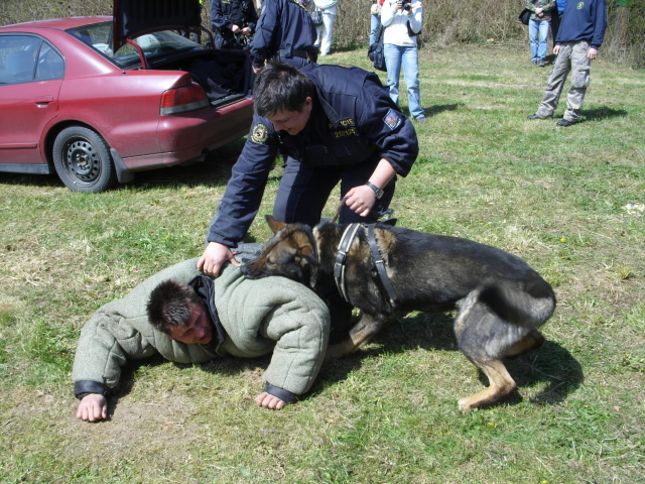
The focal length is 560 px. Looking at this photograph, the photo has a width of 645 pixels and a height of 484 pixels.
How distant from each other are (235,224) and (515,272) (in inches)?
66.0

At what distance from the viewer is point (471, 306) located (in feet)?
10.0

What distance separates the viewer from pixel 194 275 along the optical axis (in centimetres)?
346

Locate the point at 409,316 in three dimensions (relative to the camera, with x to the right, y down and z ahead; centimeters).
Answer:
(64, 54, 409)

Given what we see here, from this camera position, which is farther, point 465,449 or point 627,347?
point 627,347

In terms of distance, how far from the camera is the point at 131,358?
3.44 meters

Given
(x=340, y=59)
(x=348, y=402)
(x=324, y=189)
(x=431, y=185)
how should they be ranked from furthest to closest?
(x=340, y=59) → (x=431, y=185) → (x=324, y=189) → (x=348, y=402)

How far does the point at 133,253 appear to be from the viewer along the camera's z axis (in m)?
4.91

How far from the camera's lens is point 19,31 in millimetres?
6410

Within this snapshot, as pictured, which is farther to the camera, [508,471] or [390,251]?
[390,251]

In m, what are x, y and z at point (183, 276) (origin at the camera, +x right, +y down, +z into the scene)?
(-0.85, 0.21, 3.42)

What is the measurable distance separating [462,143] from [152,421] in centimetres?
650

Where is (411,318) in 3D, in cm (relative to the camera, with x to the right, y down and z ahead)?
(65, 55, 406)

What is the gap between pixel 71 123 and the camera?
20.6 ft

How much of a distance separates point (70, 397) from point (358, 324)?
5.78 ft

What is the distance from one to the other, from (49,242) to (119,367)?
2.37 m

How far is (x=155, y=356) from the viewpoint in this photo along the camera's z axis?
3627 millimetres

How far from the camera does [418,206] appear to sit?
5.94 metres

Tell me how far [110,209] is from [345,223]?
10.5ft

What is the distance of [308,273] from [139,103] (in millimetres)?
3522

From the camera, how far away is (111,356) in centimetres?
326

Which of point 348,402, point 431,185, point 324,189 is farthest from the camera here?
point 431,185

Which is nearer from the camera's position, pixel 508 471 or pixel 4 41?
pixel 508 471
